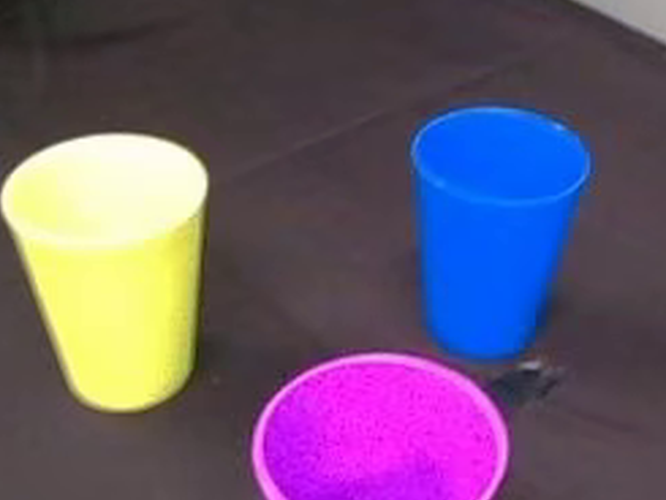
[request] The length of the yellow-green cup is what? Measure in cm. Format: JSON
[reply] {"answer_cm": 9.6}
